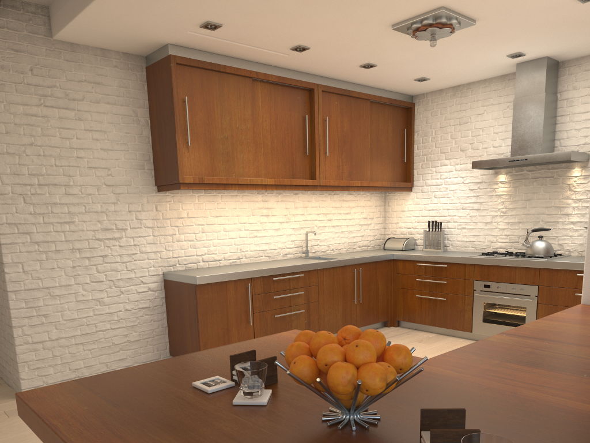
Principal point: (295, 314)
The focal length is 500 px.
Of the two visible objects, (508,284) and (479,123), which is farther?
(479,123)

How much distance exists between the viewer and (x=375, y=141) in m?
5.97

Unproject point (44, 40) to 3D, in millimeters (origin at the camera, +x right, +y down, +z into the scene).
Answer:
(-1939, -2119, 3881)

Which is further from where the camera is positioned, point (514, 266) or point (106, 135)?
point (514, 266)

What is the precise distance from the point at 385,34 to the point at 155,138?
213 centimetres

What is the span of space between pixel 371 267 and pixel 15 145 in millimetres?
3737

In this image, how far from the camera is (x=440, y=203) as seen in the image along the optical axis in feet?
20.3

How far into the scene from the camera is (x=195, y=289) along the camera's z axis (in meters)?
4.38

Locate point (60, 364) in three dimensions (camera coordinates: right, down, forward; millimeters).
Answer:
(-1997, 416, 4272)

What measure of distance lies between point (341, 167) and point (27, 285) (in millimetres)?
3398

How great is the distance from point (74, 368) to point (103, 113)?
2.19 metres

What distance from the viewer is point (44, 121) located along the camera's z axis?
395 centimetres

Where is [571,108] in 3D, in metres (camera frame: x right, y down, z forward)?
(2.72, -2.03, 4.94)

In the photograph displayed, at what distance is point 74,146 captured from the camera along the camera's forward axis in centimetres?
413

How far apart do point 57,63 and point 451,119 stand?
13.8 feet

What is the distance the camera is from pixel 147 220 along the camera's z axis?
4622mm

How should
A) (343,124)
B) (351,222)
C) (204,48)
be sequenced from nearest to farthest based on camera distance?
(204,48), (343,124), (351,222)

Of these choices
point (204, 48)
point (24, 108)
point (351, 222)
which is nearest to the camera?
point (24, 108)

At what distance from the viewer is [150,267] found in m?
4.70

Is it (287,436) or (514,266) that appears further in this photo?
(514,266)

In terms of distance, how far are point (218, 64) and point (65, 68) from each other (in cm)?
124

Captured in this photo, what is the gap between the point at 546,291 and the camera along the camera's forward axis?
481 centimetres

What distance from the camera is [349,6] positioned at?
3466 millimetres
